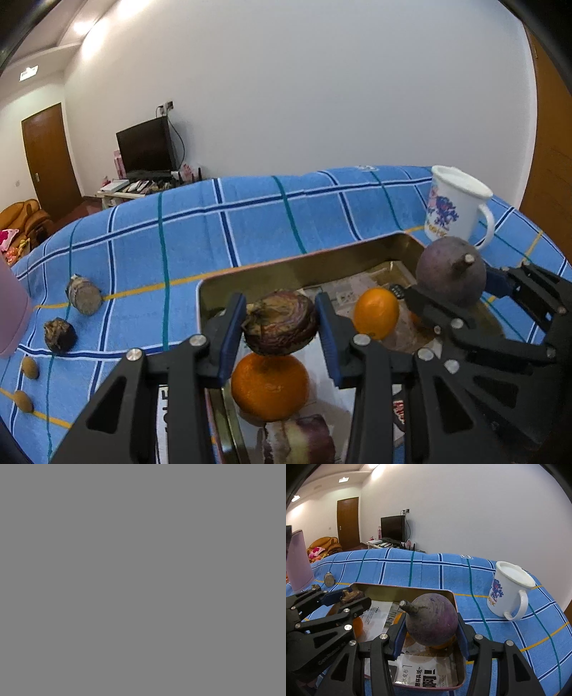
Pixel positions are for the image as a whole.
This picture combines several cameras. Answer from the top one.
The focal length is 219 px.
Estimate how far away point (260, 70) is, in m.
0.97
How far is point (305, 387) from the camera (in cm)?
10.3
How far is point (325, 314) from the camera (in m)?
0.10
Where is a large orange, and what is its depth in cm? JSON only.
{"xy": [270, 387], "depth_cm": 9.5}
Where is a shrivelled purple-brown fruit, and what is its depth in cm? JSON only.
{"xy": [281, 328], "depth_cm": 9.5}
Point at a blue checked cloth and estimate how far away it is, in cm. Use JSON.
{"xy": [143, 243], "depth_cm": 22.6}
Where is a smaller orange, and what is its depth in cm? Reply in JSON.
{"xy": [376, 313], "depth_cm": 14.3}
